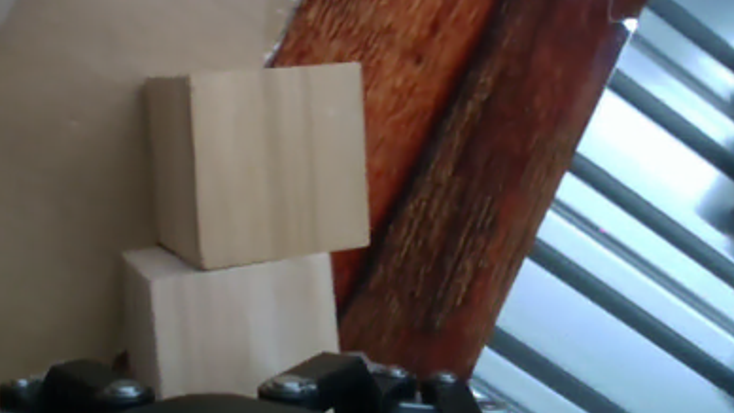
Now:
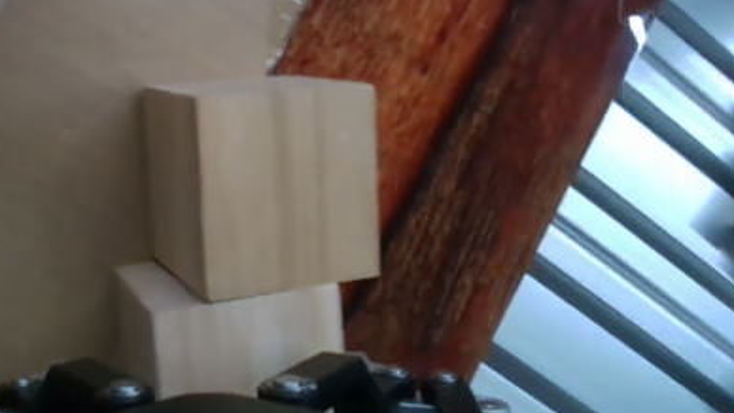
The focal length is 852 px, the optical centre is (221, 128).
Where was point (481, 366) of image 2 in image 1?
[484, 350]
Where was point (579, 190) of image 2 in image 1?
[577, 175]
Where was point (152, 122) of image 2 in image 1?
[154, 110]
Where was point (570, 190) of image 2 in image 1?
[567, 175]
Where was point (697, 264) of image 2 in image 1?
[700, 247]
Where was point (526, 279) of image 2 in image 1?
[527, 263]
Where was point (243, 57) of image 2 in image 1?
[242, 51]
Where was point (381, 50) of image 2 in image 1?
[375, 42]
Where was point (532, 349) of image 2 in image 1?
[535, 332]
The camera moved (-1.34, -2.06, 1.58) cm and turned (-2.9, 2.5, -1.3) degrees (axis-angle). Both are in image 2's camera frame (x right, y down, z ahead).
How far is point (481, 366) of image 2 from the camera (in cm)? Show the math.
In image 1: (484, 350)
Lens distortion: small
Without the rotation = (484, 350) rotated by (2.9, -2.5, 1.3) degrees = (436, 307)
Shift in y = 307 − 366 = -59 px
Pixels from centre = 307 − 128 = 179 px
Depth = (focal length × move down − pixels from centre × move ahead) / shift = (852 × (-2.06) − 179 × 1.58) / (-59) = (-1755.12 − 282.82) / (-59) = -2037.94 / (-59) = 34.5 cm
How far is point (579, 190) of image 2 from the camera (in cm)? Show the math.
In image 1: (577, 175)
Lens distortion: small
Without the rotation = (577, 175) rotated by (2.9, -2.5, 1.3) degrees = (533, 139)
Shift in y = 139 − 190 = -51 px
Pixels from centre = 139 − 128 = 11 px
Depth = (focal length × move down − pixels from centre × move ahead) / shift = (852 × (-2.06) − 11 × 1.58) / (-51) = (-1755.12 − 17.38) / (-51) = -1772.5 / (-51) = 34.8 cm
